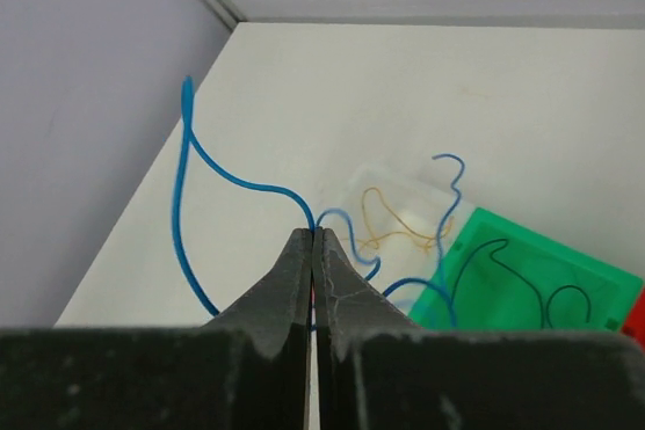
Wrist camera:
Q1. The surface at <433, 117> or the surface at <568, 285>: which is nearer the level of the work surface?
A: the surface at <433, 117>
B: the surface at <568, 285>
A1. A: the surface at <433, 117>

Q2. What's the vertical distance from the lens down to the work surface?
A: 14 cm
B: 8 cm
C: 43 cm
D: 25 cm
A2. C: 43 cm

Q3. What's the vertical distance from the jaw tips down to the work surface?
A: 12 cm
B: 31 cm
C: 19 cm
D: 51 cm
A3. B: 31 cm

